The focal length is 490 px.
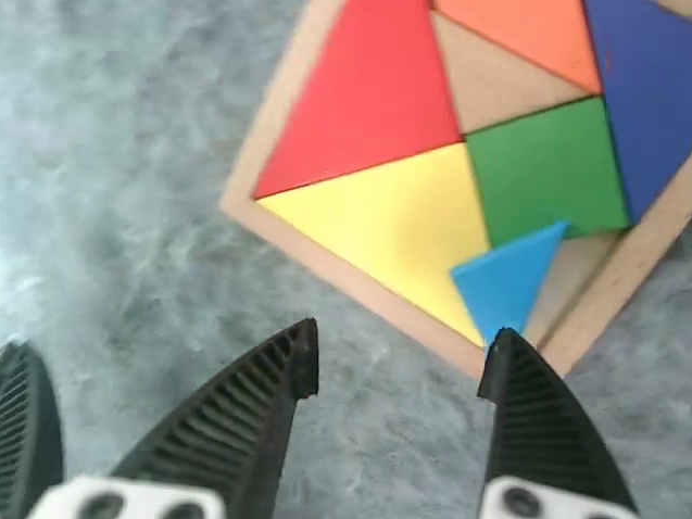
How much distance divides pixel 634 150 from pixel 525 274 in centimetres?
4.4

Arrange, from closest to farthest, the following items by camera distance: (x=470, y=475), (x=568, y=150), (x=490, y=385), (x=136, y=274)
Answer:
(x=490, y=385)
(x=568, y=150)
(x=470, y=475)
(x=136, y=274)

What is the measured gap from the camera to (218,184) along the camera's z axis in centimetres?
18.4

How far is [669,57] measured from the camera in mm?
129

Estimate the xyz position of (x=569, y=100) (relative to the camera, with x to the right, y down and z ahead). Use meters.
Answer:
(0.063, -0.045, 0.139)

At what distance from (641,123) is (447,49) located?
2.24 inches

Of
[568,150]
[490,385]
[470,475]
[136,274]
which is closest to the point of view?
[490,385]

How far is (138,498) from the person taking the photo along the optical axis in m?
0.073

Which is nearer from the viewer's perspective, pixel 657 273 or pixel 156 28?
pixel 657 273

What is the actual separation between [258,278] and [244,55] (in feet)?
0.262

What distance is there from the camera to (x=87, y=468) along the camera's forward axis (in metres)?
0.234

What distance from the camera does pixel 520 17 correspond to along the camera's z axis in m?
0.138

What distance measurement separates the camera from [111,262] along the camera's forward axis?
0.679 feet

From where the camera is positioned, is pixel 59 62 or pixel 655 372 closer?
pixel 655 372

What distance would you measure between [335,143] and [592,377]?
10.9cm

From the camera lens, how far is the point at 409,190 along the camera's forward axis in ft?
0.519

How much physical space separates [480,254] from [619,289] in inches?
1.53

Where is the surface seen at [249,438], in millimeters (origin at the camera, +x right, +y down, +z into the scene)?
(-17, 32, 89)

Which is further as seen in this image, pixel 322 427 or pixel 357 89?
pixel 322 427

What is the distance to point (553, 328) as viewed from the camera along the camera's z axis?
0.151 m

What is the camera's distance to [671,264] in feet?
0.470

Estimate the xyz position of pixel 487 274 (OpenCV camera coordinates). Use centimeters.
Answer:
(4.3, 0.4, 15.1)

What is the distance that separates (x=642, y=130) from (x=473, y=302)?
66mm
